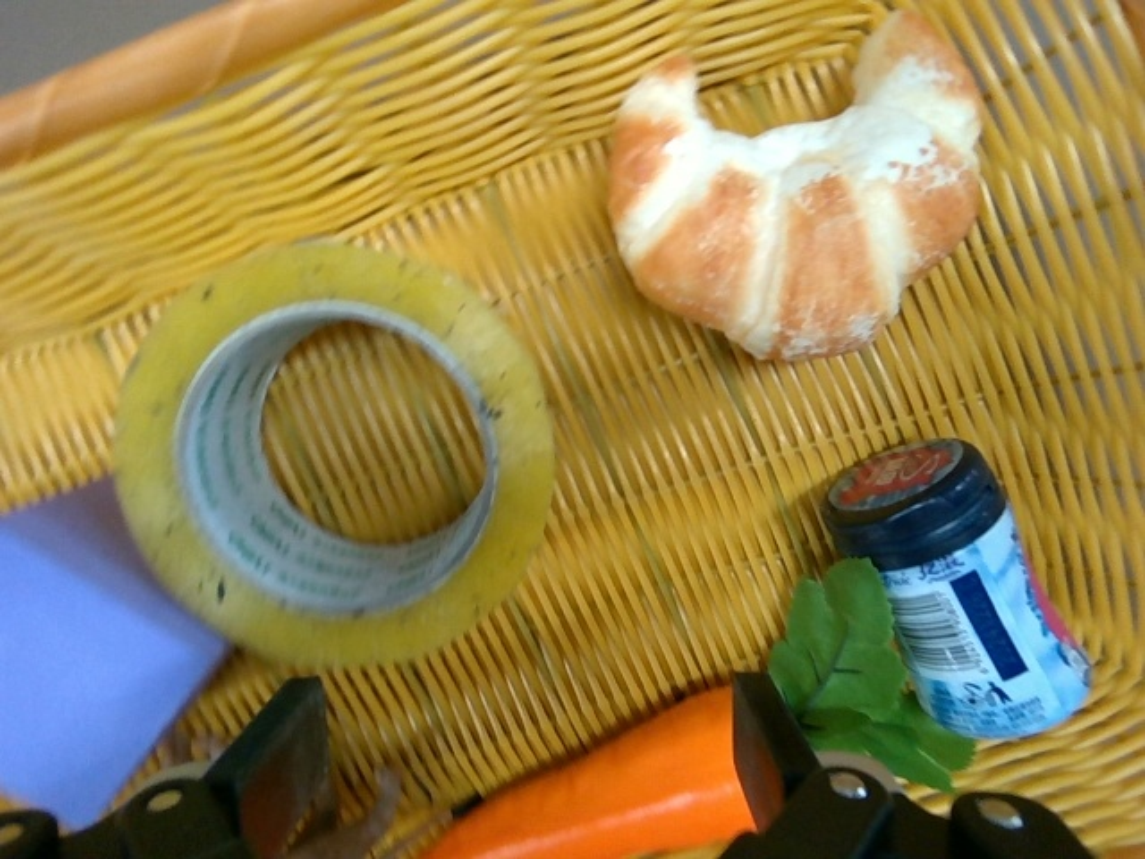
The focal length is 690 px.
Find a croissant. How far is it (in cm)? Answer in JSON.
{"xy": [788, 197], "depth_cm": 17.3}
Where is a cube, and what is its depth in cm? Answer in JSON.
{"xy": [72, 645], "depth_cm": 16.7}
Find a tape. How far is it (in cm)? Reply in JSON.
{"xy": [510, 448], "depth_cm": 17.7}
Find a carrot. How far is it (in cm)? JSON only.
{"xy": [609, 797], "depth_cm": 21.8}
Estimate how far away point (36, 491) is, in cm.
22.2
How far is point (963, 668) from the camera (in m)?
0.196
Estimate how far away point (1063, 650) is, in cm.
19.5
